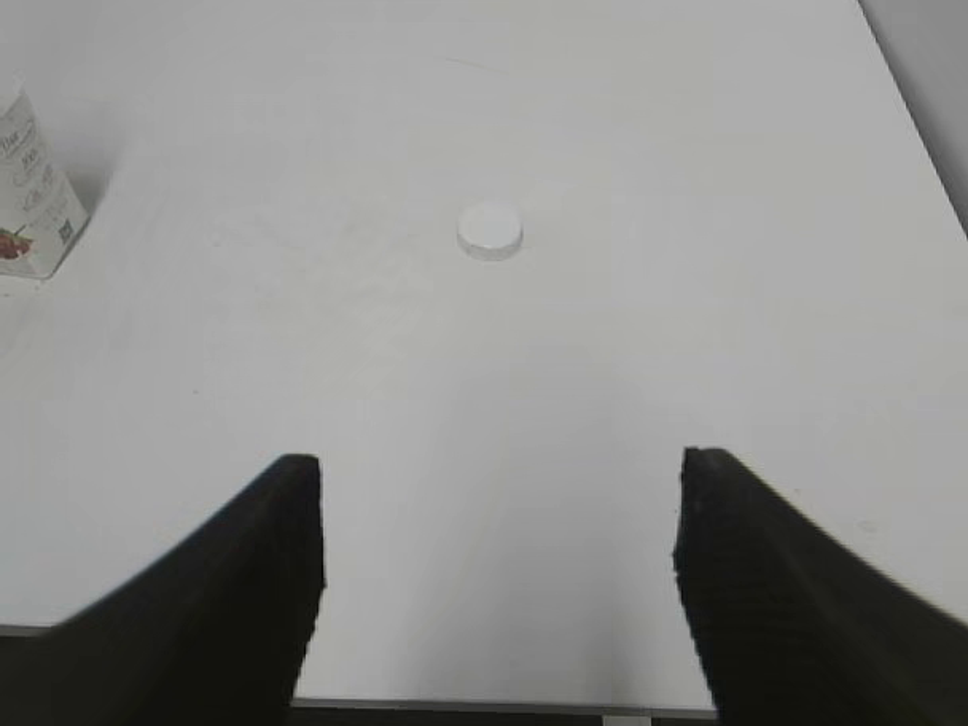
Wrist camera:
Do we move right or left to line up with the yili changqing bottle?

Left!

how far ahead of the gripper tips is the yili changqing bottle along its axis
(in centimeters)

Estimated 31.2cm.

